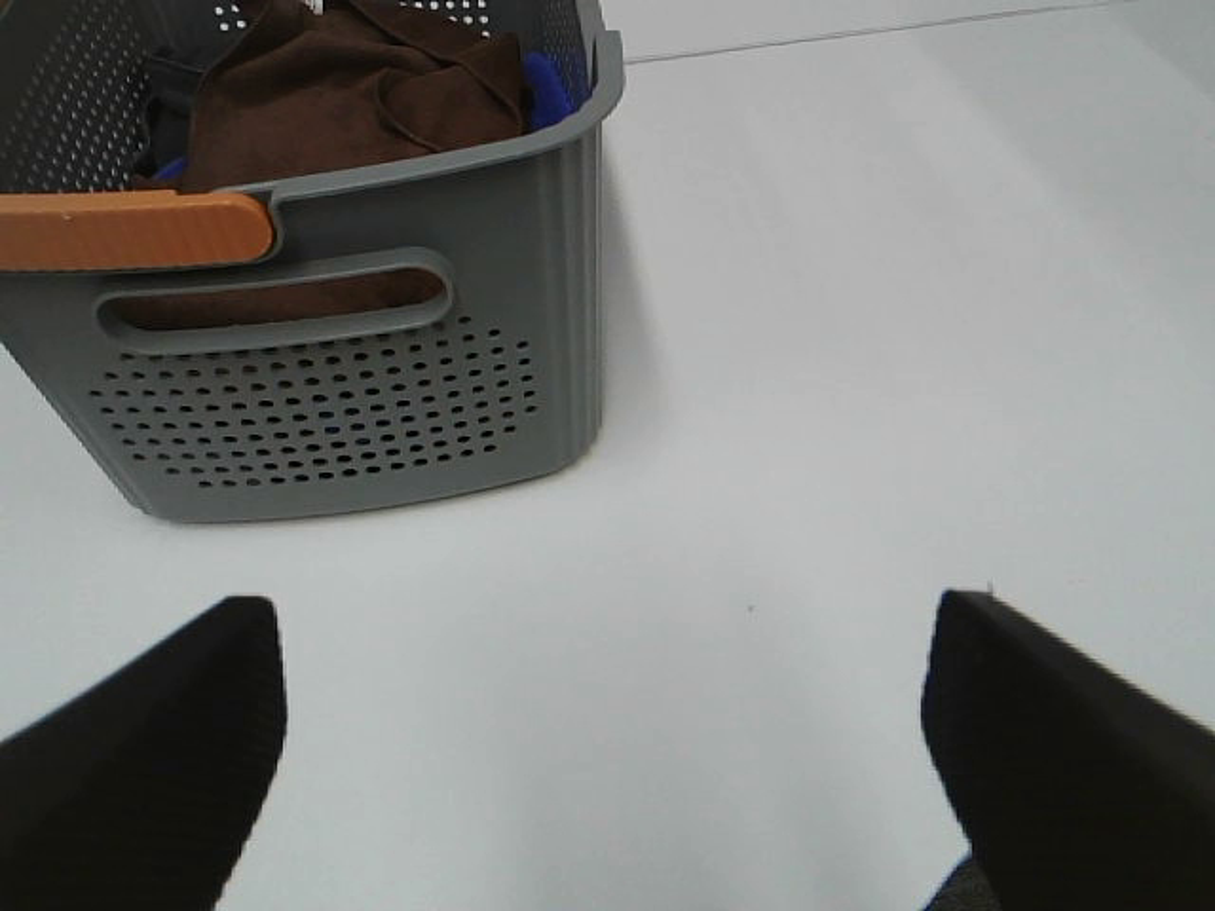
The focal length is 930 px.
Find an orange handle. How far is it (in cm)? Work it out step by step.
Location: (135, 228)
Edges: (135, 190), (138, 268)
Apparent span = sqrt((138 - 135)**2 + (268 - 190)**2) = 78 px
True span ~ 2.4 cm
Distance from the camera = focal length * true span / apparent span = 930 * 2.4 / 78 = 28.6 cm
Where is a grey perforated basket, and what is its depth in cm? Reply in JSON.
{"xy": [361, 409], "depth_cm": 37.8}
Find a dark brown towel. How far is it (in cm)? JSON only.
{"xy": [354, 93], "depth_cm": 49.9}
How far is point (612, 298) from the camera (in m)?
0.53
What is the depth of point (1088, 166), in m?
0.60
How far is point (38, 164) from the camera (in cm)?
40.7
